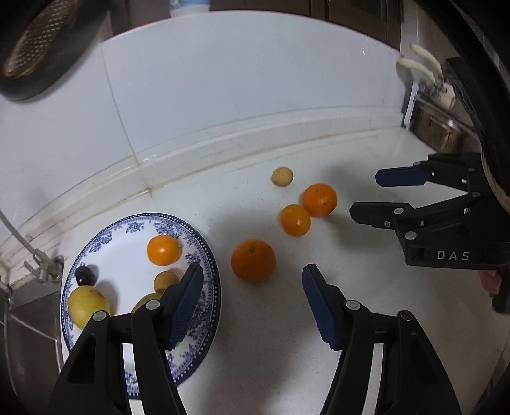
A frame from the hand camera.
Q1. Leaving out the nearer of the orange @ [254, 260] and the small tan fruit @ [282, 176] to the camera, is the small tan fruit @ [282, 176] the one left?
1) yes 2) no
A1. 1)

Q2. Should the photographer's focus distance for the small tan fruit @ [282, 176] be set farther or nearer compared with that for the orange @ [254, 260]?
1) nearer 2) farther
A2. 2)

